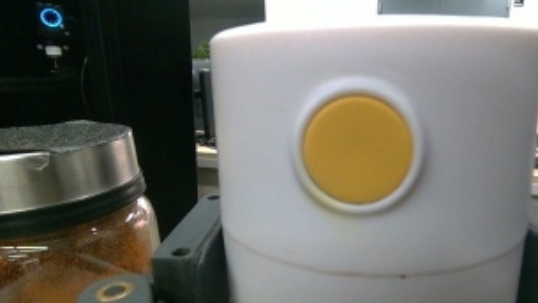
Question: Judging from the image, how far is the lid seen at x=27, y=168 from the round yellow button seen at x=357, y=140? A rough figure will do. Reply in plain English.
Answer: The distance from the lid seen at x=27, y=168 to the round yellow button seen at x=357, y=140 is 4 inches.

Question: What distance separates the lid from the camera? A rough figure will do. Reply in plain English.
Answer: The lid lies at roughly 4 inches from the camera.

Question: If I'm looking through this camera, how far away is the dark-lidded jar? A rough figure will do. Reply in plain English.
Answer: The depth of the dark-lidded jar is 4 inches.

